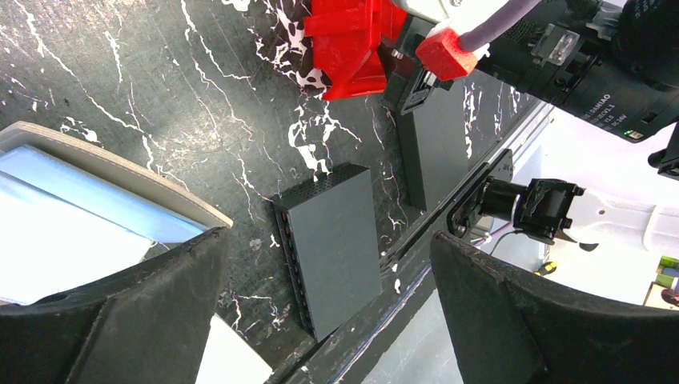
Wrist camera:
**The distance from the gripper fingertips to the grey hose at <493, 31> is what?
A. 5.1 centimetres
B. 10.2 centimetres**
B

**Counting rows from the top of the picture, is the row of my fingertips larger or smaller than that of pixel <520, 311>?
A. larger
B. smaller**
B

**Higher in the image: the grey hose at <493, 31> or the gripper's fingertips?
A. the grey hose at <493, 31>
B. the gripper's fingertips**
A

